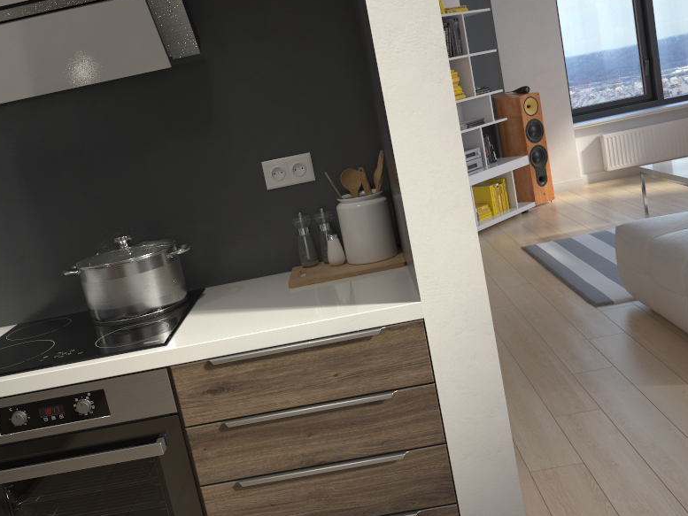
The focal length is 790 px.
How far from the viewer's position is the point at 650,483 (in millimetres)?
2449

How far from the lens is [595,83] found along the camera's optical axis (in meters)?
7.97

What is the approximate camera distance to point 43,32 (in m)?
2.05

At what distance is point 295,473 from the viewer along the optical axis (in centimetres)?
185

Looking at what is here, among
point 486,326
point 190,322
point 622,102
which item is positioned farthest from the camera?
point 622,102

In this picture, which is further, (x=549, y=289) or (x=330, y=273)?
(x=549, y=289)

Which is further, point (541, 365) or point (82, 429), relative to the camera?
point (541, 365)

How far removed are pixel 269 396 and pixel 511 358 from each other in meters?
2.09

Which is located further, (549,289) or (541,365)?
(549,289)

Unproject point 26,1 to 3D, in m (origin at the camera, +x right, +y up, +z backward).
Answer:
(-0.83, 0.67, -2.01)

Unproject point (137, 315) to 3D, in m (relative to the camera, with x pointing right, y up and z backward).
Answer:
(-0.56, -0.15, -2.10)

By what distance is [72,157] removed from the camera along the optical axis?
2307 mm

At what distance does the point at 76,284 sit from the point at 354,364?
1035mm

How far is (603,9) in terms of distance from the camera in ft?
25.7

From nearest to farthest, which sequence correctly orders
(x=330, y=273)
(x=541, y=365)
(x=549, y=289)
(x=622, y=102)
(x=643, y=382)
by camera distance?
(x=330, y=273)
(x=643, y=382)
(x=541, y=365)
(x=549, y=289)
(x=622, y=102)

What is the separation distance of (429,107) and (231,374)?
0.75 meters

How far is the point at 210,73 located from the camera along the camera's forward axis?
7.42ft

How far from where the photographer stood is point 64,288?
2388 millimetres

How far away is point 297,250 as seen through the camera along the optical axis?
237 cm

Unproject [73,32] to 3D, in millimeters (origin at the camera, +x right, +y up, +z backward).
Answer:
(-722, 602, -2060)

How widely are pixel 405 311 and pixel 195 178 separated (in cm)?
87

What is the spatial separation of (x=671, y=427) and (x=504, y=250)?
3.08 meters

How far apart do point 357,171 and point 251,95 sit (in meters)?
0.38
